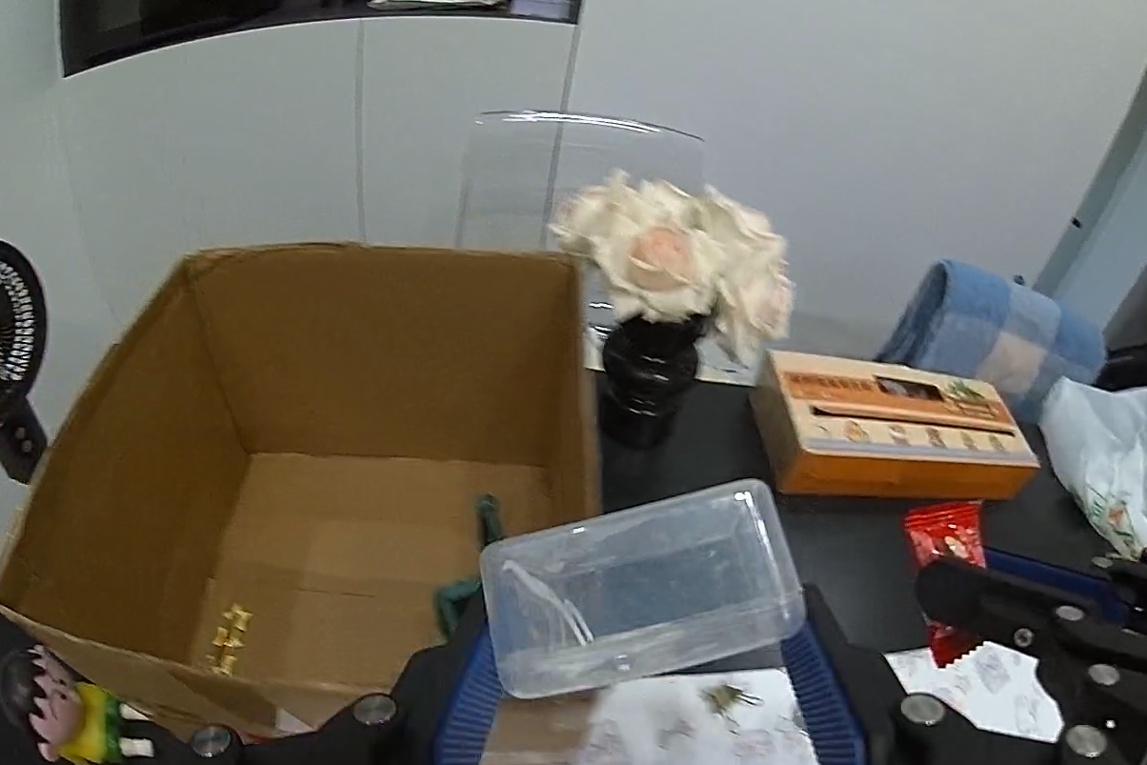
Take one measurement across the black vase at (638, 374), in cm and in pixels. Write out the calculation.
Real size ≈ 7.7 cm
Endpoints: (604, 366), (690, 386)
Size in the image = sqrt((690 - 604)^2 + (386 - 366)^2) = 88 px
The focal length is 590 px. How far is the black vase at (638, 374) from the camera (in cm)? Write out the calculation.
Distance = focal length * real size / size in the image = 590 * 7.7 / 88 = 51.6 cm
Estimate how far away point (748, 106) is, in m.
1.07
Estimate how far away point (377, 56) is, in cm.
86.9
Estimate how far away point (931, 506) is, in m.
0.60
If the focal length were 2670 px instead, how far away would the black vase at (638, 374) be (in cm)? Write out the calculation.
Distance = focal length * real size / size in the image = 2670 * 7.7 / 88 = 233.6 cm
